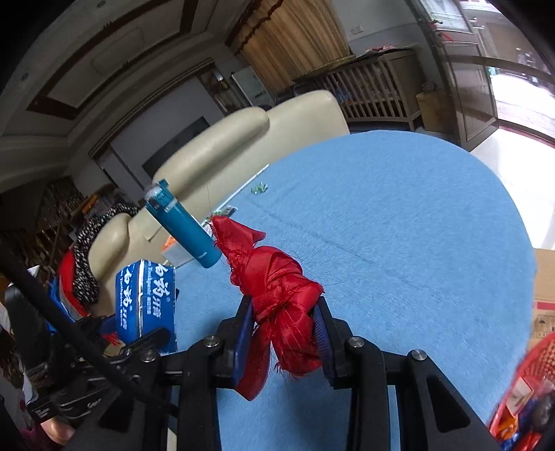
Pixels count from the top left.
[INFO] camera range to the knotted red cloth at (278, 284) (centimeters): 11.2
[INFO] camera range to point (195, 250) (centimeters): 45.3
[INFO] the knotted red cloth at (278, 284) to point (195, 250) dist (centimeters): 39.1
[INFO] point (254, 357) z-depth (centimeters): 10.6
